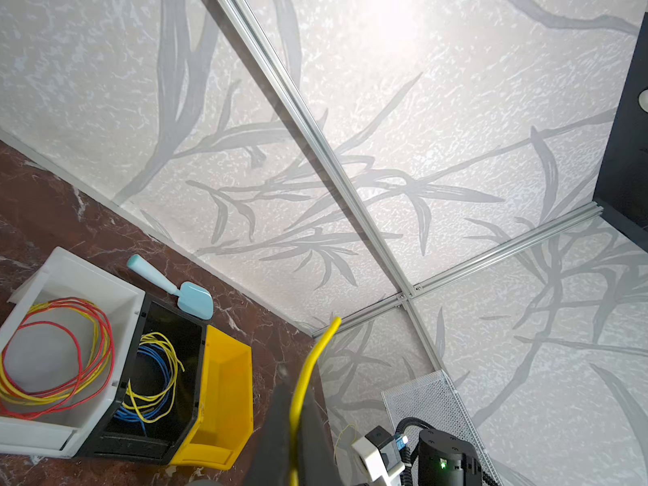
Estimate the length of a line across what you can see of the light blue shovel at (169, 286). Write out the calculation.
Actual span: about 19.7 cm
Opposite edges: (127, 265), (213, 309)
Apparent span = sqrt((213 - 127)^2 + (309 - 265)^2) = 97 px
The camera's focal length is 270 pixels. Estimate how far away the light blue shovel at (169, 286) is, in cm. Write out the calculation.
Depth = focal length * actual span / apparent span = 270 * 19.7 / 97 = 54.8 cm
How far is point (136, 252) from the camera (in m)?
0.521
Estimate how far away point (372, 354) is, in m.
0.948
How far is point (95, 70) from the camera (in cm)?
40.3
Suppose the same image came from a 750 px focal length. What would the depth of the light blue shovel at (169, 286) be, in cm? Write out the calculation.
Depth = focal length * actual span / apparent span = 750 * 19.7 / 97 = 152.3 cm
